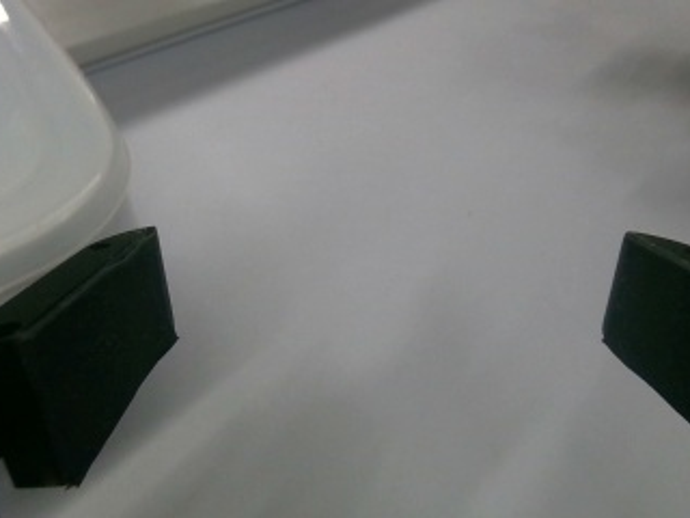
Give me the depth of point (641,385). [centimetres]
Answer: 14.9 cm or so.
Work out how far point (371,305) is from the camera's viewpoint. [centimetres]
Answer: Roughly 15.8 cm.
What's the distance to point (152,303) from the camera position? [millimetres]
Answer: Its depth is about 86 mm.
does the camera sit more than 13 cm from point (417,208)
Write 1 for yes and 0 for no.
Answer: 1
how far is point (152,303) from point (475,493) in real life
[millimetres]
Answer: I get 97 mm.
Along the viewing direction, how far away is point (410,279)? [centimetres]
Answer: It's roughly 16.6 cm from the lens.
